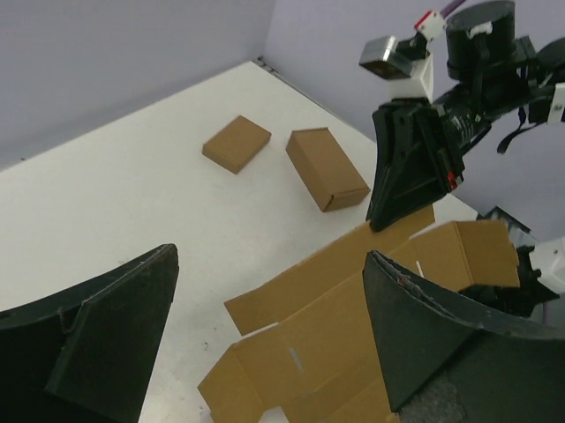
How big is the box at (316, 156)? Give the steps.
Actual size: about 18.9 cm
Opposite edges: (299, 130), (349, 205)
Apparent size = sqrt((349 - 299)^2 + (205 - 130)^2) = 90 px
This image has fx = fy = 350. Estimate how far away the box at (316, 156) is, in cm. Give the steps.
Depth = focal length * actual size / apparent size = 350 * 18.9 / 90 = 73.5 cm
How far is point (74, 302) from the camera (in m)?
0.083
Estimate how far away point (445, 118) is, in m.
0.317
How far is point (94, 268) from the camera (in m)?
0.498
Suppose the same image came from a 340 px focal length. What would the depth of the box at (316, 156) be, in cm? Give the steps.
Depth = focal length * actual size / apparent size = 340 * 18.9 / 90 = 71.4 cm
